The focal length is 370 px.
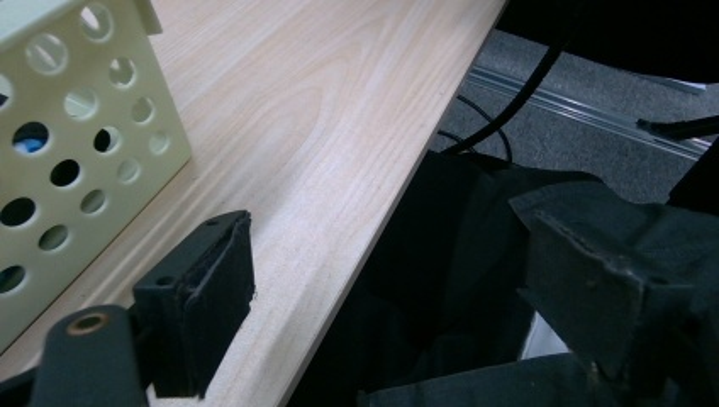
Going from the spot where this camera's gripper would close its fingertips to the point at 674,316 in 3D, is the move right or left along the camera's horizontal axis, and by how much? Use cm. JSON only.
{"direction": "right", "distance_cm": 4.2}

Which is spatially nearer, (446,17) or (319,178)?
(319,178)

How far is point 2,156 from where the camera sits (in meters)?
0.087

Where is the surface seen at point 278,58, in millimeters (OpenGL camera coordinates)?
(-44, 79, -200)

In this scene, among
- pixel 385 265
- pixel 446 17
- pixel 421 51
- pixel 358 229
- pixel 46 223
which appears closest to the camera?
pixel 46 223

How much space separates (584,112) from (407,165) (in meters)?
1.255

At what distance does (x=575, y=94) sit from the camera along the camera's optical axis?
3.986 feet

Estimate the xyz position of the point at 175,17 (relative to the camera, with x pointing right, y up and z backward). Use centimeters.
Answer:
(-10.8, 10.9, -21.4)

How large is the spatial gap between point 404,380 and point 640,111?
4.551ft

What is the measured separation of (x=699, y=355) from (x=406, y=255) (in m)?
0.221

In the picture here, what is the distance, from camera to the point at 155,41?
0.200 metres

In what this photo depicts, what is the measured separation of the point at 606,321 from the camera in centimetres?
6.7

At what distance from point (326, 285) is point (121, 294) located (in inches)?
2.76

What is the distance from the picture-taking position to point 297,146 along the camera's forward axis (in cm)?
16.7

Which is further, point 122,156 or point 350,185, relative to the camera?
point 350,185

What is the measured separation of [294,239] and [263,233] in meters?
0.012

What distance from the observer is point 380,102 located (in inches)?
7.35

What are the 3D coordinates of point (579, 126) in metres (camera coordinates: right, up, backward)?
(0.681, 0.240, -1.136)

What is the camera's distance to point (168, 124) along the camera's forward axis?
135 mm

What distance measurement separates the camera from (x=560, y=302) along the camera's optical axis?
0.265ft

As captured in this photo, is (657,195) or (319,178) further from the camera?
(657,195)

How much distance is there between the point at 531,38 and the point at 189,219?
4.713ft

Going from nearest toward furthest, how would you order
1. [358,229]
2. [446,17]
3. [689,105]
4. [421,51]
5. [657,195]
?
[358,229]
[421,51]
[446,17]
[657,195]
[689,105]

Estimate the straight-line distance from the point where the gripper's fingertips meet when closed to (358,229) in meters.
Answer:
0.034

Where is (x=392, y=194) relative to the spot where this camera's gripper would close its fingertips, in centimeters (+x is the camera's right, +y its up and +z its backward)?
(0.4, 1.2, -4.3)

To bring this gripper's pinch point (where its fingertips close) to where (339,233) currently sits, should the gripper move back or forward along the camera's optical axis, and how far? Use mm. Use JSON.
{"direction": "forward", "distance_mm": 31}

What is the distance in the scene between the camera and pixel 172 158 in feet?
0.472
